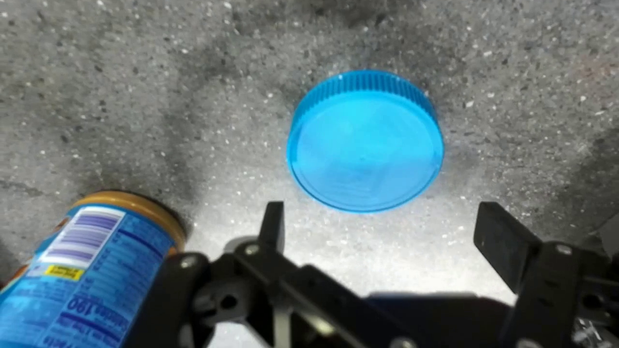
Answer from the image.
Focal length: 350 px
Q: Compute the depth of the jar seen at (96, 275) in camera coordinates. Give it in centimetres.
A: 17.3 cm.
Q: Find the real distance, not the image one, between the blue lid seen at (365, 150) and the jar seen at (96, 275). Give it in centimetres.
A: 14.3 cm.
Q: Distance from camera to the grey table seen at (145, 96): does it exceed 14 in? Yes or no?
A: No.
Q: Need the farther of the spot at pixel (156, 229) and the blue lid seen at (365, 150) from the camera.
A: The spot at pixel (156, 229).
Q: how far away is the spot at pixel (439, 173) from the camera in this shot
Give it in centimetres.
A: 18.9 cm.
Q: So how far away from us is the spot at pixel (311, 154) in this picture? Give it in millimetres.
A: 151 mm.
